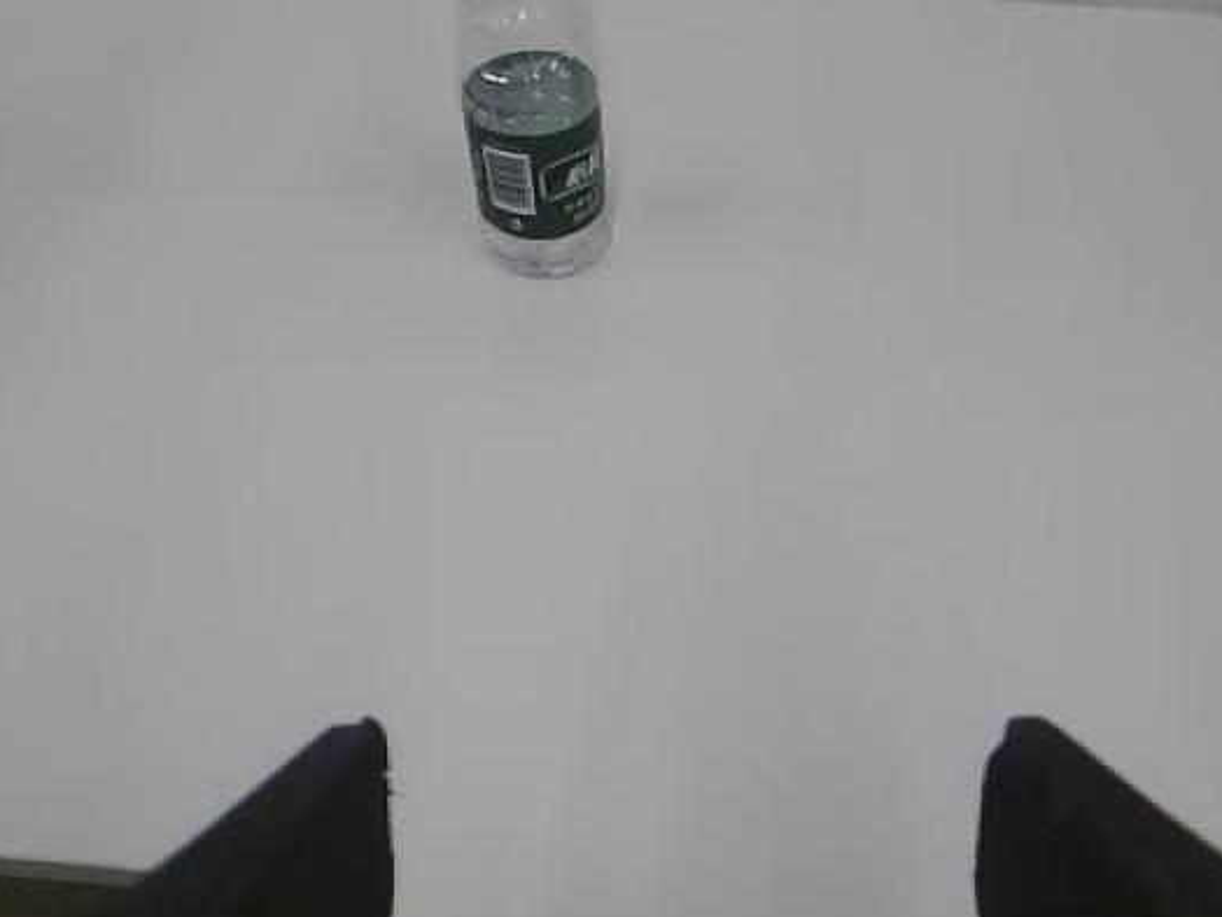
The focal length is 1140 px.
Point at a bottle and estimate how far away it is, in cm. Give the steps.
Position in the image: (528, 52)
Edges: (470, 142), (601, 130)
Size in the image = sqrt((601 - 470)**2 + (142 - 130)**2) = 132 px
Real size ~ 5.5 cm
Distance from the camera = focal length * real size / size in the image = 1140 * 5.5 / 132 = 47.5 cm
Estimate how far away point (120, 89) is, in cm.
60.5
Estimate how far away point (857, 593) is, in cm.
42.4
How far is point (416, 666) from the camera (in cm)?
40.0
